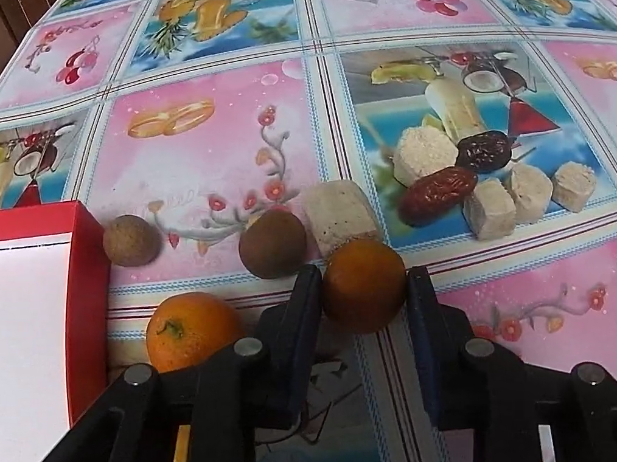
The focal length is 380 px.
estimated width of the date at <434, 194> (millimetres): 16
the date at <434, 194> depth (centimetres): 14.0
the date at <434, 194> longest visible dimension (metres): 0.034
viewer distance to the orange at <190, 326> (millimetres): 97
